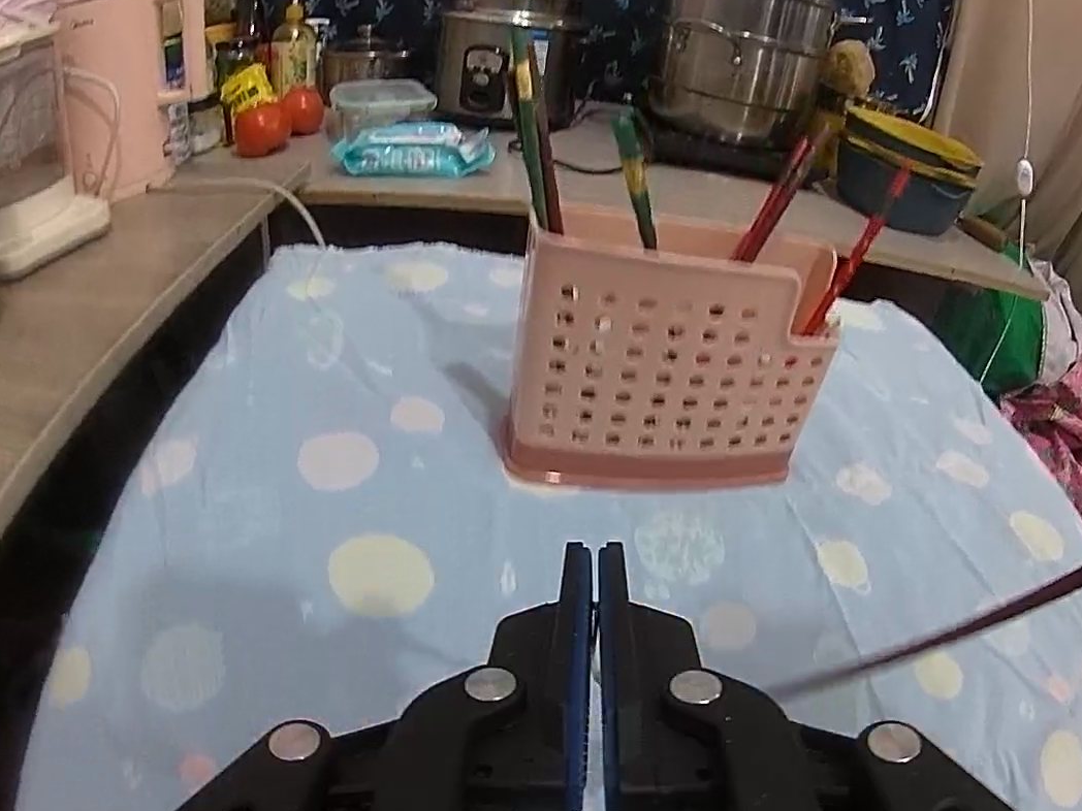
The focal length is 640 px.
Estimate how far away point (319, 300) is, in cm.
48.0
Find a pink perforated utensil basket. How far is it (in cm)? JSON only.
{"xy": [663, 358], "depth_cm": 33.2}
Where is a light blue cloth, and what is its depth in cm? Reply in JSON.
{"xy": [346, 466], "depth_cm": 34.5}
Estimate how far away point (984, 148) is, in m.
1.067
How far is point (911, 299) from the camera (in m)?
0.922
